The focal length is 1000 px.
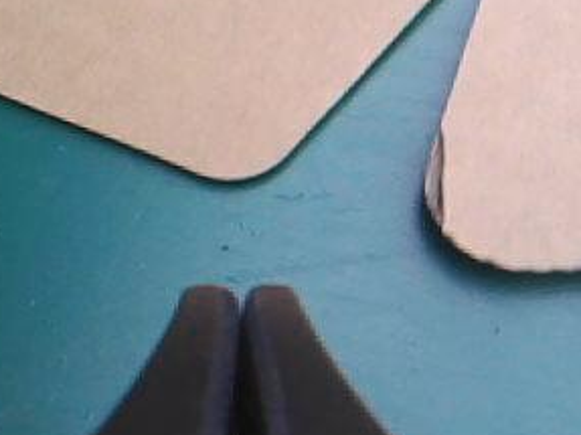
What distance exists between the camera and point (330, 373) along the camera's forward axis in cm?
9.9

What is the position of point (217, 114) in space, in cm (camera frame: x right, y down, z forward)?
(-1.9, -2.7, 25.7)

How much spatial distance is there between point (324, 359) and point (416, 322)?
14.1 centimetres

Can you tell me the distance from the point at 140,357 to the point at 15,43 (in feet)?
0.303

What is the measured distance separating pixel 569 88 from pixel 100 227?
0.124 meters

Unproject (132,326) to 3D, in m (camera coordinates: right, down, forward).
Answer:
(-0.037, 0.026, 0.239)

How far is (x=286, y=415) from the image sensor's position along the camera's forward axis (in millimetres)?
91

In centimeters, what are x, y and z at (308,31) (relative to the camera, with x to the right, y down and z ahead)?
(0.5, -5.0, 26.4)

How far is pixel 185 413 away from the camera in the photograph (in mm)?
91

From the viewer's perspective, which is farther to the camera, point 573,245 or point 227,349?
point 573,245

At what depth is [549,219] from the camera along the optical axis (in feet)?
0.809

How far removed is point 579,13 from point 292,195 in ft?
0.302

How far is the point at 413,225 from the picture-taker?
24.9 cm

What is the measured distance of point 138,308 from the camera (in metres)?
0.241

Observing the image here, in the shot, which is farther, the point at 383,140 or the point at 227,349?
the point at 383,140

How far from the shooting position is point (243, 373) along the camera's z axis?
0.101 metres

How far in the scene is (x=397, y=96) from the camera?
0.856ft

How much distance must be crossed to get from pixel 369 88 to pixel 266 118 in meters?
0.029

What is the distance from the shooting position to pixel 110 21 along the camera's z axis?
0.874ft

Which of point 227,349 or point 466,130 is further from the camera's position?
point 466,130

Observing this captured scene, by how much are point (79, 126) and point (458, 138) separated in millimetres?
97
